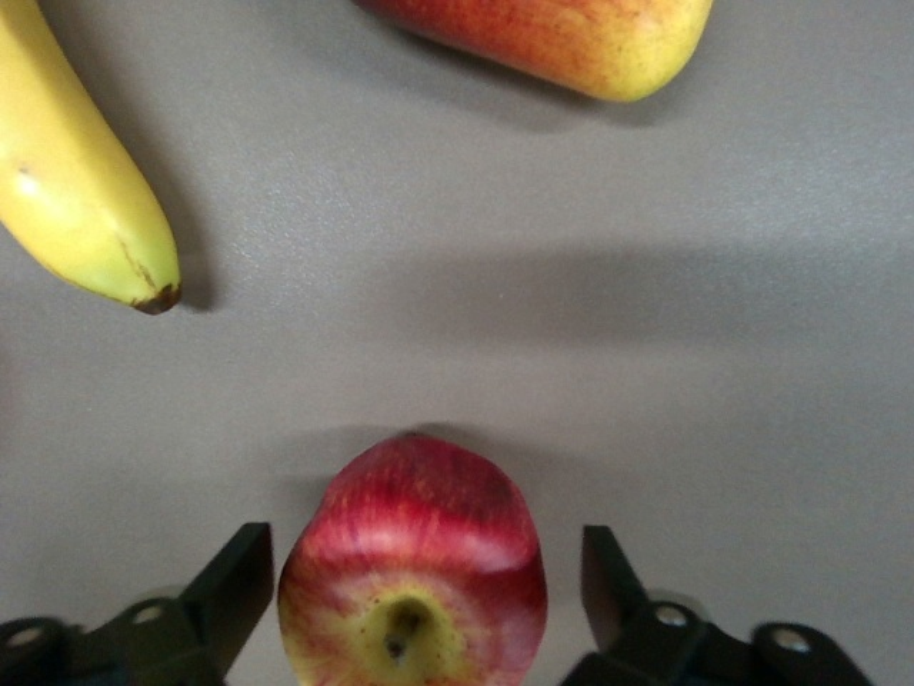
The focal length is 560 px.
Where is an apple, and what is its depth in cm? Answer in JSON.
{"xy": [414, 579], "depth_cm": 12.2}
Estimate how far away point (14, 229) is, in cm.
14.5
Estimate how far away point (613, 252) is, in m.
0.173
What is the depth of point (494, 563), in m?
0.126
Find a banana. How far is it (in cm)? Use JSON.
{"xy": [80, 207], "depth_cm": 14.4}
